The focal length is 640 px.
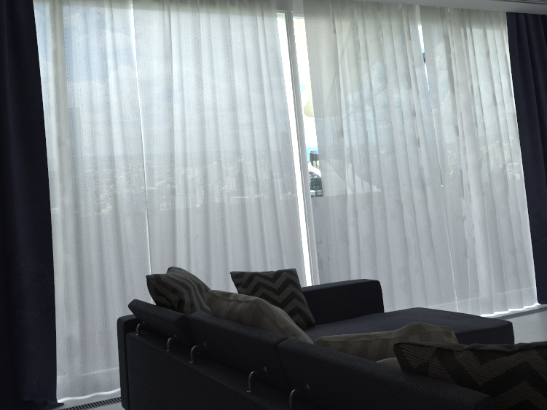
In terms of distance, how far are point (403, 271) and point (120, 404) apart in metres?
2.29

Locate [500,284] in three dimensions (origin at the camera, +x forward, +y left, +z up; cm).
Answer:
(539, -185, -64)

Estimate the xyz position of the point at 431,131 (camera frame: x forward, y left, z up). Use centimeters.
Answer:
(517, -128, 59)

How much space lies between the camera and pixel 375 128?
16.2 feet

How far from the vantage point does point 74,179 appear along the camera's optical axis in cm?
394

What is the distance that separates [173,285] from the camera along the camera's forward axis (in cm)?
313

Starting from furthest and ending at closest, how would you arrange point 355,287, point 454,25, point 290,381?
point 454,25 > point 355,287 > point 290,381

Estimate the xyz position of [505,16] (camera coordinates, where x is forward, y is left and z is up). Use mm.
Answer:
(5604, -2073, 1680)

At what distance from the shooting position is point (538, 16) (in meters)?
5.76

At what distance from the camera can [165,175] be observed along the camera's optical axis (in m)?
4.24

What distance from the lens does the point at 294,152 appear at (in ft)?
15.7

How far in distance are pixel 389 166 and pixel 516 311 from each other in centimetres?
164

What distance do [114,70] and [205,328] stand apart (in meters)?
2.21

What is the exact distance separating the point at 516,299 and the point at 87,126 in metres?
3.71

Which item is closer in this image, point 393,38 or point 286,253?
point 286,253

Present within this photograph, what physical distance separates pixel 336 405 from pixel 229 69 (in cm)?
311

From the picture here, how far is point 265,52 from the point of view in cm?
458

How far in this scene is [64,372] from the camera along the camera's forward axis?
3968 millimetres

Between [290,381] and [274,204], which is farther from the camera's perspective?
[274,204]

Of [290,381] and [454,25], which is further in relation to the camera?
[454,25]

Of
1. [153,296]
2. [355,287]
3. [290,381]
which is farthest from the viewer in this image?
[355,287]

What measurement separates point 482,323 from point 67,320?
240 centimetres

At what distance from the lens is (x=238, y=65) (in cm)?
455
